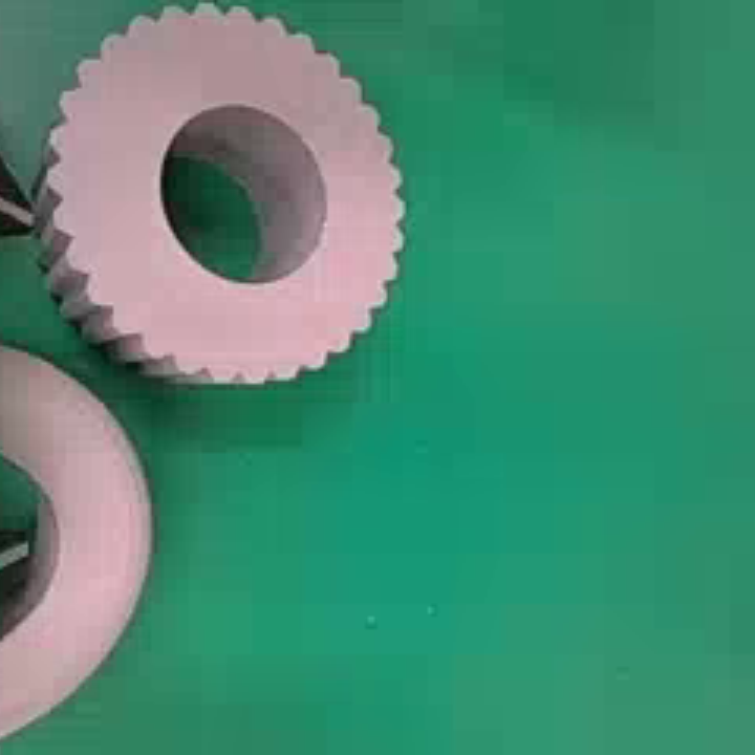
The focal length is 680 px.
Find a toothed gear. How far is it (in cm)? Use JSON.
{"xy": [212, 86], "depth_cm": 18.6}
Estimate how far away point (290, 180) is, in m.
0.216
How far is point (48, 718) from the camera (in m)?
0.211
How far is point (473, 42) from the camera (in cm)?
29.3
